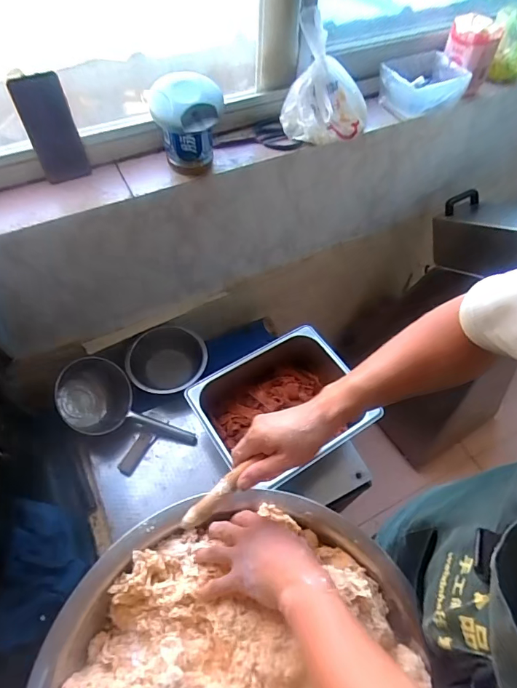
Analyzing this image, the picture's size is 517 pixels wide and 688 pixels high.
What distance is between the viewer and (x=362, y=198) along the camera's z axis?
1.044 meters

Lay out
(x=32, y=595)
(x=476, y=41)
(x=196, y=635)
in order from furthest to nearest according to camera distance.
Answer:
(x=476, y=41) → (x=32, y=595) → (x=196, y=635)

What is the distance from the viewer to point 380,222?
114.2 centimetres

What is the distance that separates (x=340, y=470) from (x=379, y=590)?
37.3cm

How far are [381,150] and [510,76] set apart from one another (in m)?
0.354

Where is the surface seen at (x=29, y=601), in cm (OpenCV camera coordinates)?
(-38.4, 43.2, 70.8)

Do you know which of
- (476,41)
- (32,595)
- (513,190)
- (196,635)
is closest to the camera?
(196,635)

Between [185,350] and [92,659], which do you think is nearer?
[92,659]

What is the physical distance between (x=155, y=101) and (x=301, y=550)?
715 mm

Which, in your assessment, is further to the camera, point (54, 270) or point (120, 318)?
point (120, 318)

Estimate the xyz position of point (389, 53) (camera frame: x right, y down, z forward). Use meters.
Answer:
(0.275, -0.613, 0.889)

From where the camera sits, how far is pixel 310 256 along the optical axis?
44.27 inches

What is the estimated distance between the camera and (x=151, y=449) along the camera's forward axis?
3.038 feet

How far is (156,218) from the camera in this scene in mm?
788

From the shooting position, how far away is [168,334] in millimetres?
1022

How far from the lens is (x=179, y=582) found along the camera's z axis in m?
0.520

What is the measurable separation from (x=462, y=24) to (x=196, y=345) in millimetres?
896

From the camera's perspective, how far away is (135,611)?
1.708ft

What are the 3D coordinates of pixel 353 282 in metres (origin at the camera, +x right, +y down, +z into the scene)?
(0.292, -0.189, 1.298)

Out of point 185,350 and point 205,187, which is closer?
point 205,187

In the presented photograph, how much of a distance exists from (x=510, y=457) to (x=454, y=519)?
3.623 ft

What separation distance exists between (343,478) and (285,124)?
0.736m

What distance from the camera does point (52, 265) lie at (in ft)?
2.512
